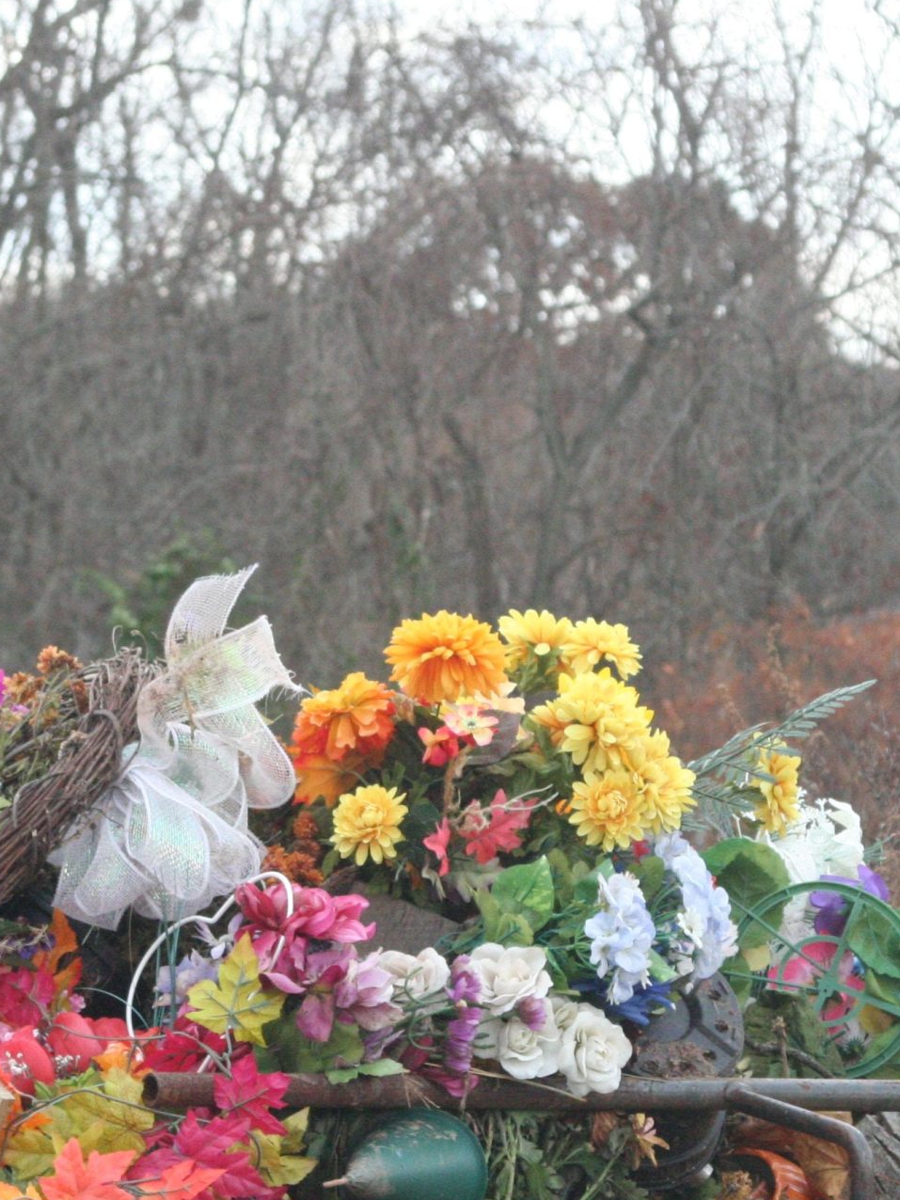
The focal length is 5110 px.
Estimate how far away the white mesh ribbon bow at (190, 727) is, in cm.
532.0
